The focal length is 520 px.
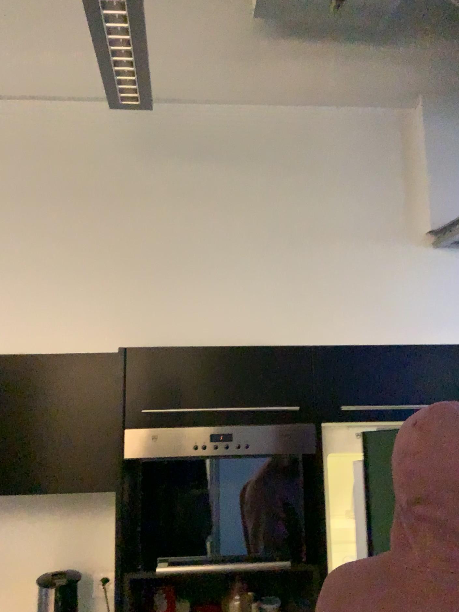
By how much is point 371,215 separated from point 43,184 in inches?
55.2

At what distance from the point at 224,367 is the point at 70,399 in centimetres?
56

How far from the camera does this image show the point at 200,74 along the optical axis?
7.53 feet

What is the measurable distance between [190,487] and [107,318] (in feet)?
4.97

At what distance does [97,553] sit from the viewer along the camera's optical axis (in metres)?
2.00

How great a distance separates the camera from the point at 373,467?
1.10m

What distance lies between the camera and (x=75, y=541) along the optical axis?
198cm

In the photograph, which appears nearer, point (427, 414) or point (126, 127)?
point (427, 414)

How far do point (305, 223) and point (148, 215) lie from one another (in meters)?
0.67

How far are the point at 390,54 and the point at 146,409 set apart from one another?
1953 mm

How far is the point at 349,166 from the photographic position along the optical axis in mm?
2305

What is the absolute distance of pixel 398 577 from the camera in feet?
2.84

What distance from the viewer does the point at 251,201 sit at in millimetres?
2243

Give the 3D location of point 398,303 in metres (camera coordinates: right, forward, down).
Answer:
(0.72, 2.23, -0.01)

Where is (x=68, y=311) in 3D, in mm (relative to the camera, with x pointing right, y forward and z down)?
(-648, 2095, 22)

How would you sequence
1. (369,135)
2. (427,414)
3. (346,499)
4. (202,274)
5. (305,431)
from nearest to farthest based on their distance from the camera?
(427,414) → (346,499) → (305,431) → (202,274) → (369,135)

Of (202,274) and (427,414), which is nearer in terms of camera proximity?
(427,414)

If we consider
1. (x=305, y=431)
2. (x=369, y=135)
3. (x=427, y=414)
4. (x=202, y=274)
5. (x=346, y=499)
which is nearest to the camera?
(x=427, y=414)

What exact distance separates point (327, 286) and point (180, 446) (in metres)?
1.03

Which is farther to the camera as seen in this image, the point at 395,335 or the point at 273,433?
the point at 395,335

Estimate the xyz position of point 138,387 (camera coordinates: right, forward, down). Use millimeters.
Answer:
(-259, 1497, 232)

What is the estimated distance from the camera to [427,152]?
7.46ft

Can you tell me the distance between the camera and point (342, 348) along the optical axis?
1651mm
